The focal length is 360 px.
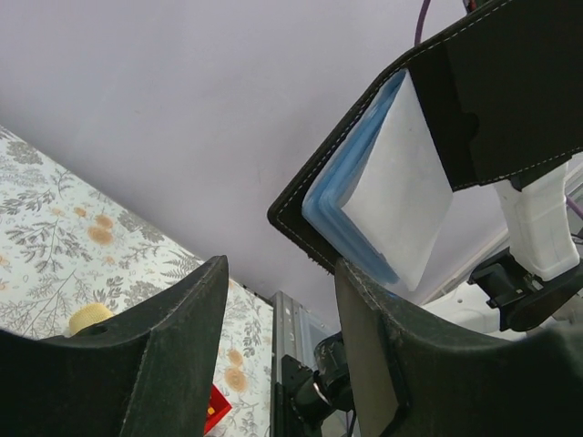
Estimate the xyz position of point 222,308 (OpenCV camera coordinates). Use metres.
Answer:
(-0.024, 0.034, 0.140)

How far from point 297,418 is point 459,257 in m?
0.504

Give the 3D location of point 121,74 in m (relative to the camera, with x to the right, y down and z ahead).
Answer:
(-0.288, -0.260, 0.624)

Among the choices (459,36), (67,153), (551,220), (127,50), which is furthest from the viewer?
(67,153)

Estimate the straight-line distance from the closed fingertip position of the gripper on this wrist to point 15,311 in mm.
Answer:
374

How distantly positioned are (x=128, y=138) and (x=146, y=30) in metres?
0.190

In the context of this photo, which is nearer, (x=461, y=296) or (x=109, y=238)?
(x=461, y=296)

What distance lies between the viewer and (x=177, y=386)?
81mm

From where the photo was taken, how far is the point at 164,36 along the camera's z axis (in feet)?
1.986

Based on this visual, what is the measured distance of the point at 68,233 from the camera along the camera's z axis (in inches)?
20.28

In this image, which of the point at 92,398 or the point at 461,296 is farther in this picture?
the point at 461,296

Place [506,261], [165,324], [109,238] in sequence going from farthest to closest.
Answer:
[109,238] → [506,261] → [165,324]

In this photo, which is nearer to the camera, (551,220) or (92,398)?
(92,398)

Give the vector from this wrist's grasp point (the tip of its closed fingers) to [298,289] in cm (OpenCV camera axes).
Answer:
(3.3, 13.6, 66.7)

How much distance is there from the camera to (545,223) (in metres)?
0.411

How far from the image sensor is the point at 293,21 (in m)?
0.593

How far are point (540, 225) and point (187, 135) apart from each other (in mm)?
568

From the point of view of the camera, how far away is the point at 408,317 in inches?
3.32

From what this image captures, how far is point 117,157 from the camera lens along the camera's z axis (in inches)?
26.54

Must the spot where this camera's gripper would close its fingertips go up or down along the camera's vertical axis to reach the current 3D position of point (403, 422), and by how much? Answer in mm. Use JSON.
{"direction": "down", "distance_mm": 23}

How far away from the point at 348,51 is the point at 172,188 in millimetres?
411

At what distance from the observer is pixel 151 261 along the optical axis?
1.956 feet

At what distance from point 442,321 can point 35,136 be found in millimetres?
786

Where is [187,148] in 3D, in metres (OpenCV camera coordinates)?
(-0.185, -0.137, 0.675)

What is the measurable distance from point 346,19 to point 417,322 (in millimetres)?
627

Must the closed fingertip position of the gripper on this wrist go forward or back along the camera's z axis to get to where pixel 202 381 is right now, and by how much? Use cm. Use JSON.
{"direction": "back", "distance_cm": 4.3}

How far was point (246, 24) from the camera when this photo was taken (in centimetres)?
59.8
